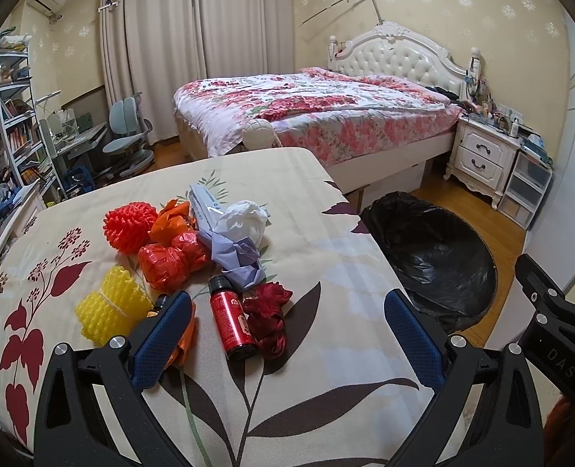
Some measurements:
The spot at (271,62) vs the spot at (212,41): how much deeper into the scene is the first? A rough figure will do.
0.6 m
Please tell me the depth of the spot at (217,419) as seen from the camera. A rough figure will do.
0.1 m
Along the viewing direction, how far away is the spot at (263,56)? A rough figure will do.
2.4 m
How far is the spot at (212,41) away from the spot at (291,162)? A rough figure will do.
2.8 m
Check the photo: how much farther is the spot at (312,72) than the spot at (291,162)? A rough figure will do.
1.7 m
